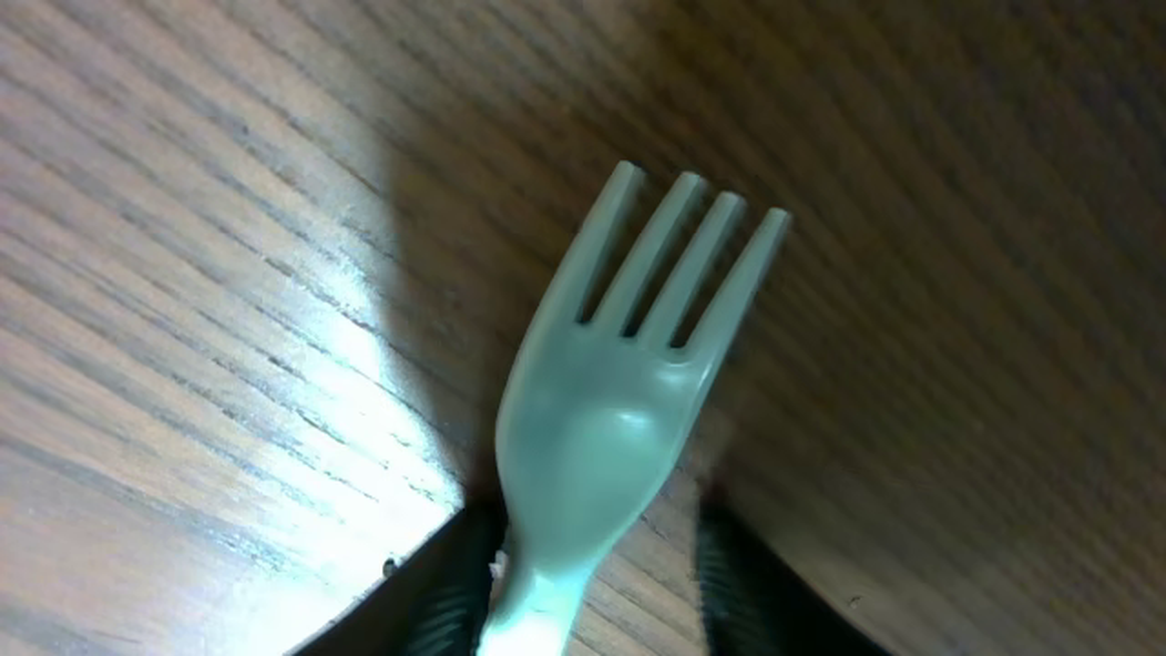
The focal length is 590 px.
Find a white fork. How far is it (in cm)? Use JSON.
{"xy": [605, 394], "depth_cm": 7.8}
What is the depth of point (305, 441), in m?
0.09
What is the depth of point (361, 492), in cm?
9.3
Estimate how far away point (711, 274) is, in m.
0.07
